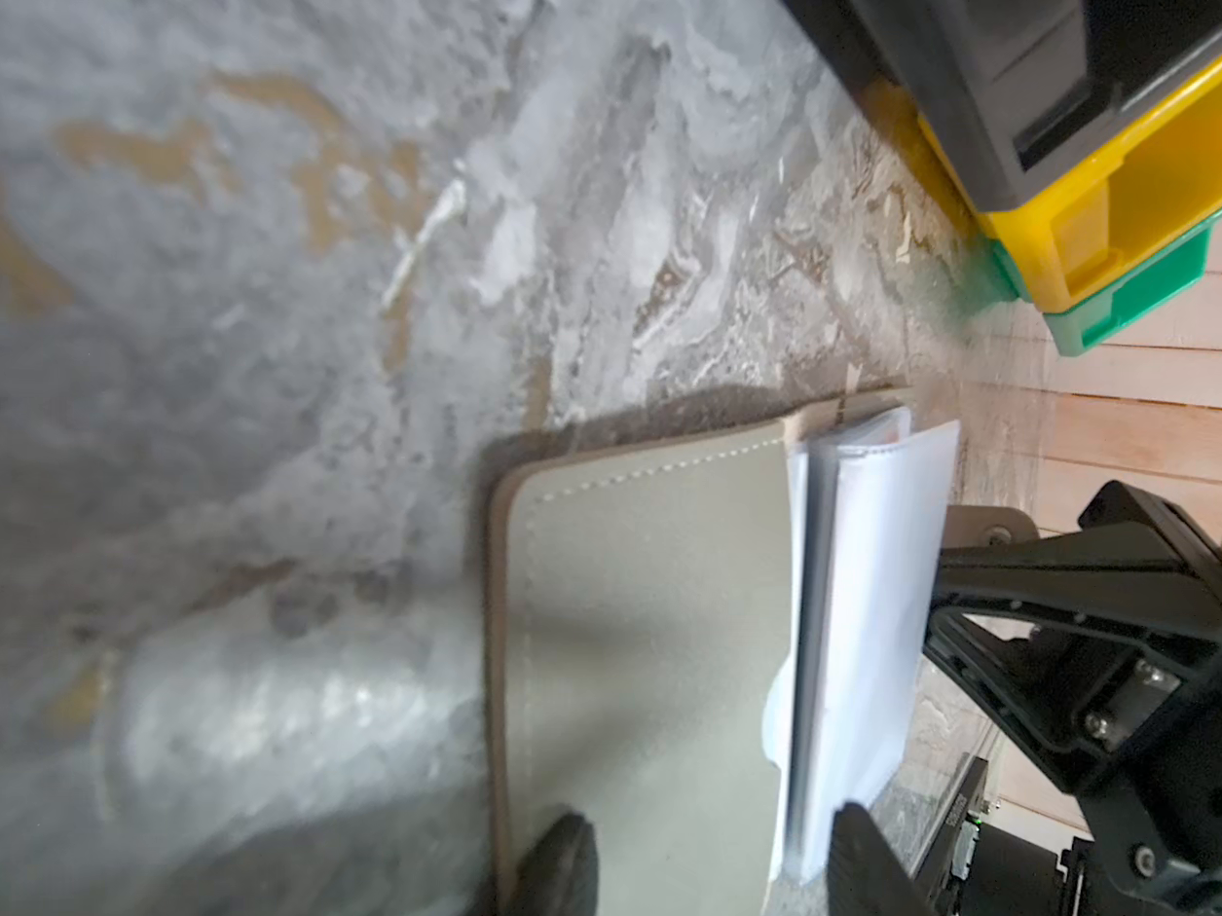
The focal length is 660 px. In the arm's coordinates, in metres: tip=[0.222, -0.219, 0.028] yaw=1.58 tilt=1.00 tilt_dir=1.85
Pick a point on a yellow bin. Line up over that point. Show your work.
Yellow bin: pixel (1166, 169)
Going straight down, the gripper lands at: (631, 812)
Gap right in the image ≈ 0.221 m
Gap up in the image ≈ 0.113 m
Image right, in the arm's axes = (cos(yaw), sin(yaw)) = (cos(1.58), sin(1.58)) = (-0.009, 1.000)
Image up, in the arm's axes = (-sin(yaw), cos(yaw)) = (-1.000, -0.009)
Move = gap right * image right + gap up * image up = 0.221 * (-0.009, 1.000) + 0.113 * (-1.000, -0.009) = (-0.115, 0.220) m
New position = tip + move = (0.222, -0.219) + (-0.115, 0.220) = (0.107, 0.001) m
Distance to move = sqrt((-0.115)^2 + 0.220^2) = 0.248 m
Lined up to begin with (within 0.02 m)? 0.248 >= 0.02, so no
